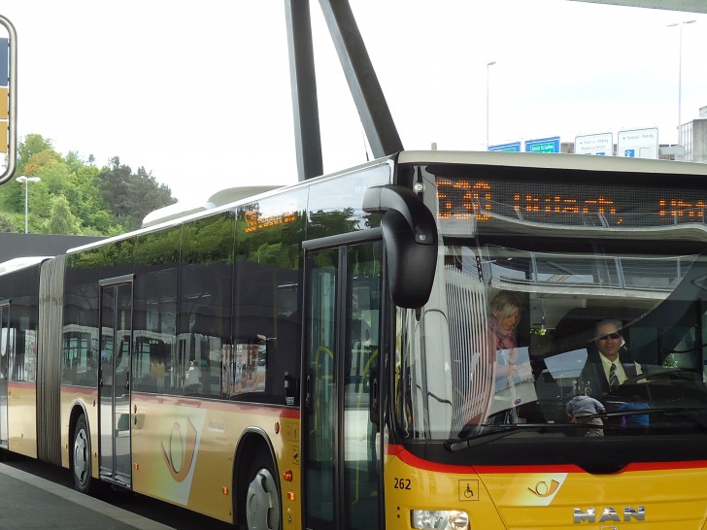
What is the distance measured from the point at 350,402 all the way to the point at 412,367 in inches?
33.2

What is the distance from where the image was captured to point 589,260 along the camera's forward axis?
333 inches

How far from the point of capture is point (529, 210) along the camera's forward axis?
8475mm

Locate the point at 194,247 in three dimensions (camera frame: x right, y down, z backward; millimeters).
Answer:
(-1463, -165, -12432)

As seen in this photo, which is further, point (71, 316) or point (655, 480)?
point (71, 316)

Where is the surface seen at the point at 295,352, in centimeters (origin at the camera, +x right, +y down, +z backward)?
(-42, 64, -981)

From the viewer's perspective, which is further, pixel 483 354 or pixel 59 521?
pixel 59 521

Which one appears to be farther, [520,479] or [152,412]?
[152,412]

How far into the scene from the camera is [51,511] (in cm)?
1257

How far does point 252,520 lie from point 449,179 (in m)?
3.59

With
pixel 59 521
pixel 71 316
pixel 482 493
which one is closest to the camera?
pixel 482 493

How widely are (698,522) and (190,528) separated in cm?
624

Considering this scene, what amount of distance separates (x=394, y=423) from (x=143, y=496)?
9076 millimetres

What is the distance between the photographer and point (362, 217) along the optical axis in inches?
354

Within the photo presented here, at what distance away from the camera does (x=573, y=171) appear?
861cm

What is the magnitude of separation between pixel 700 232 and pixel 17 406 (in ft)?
42.5

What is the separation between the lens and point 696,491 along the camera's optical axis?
28.2 ft

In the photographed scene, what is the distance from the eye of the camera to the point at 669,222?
28.7 feet

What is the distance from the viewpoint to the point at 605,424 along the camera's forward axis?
8.38m

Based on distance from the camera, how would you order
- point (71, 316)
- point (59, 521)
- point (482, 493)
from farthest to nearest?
point (71, 316) > point (59, 521) > point (482, 493)

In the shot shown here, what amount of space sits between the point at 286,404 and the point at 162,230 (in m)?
4.08

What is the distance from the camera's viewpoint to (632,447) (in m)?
8.40

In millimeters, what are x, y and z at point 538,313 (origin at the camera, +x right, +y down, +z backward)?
(1129, 294, -8284)
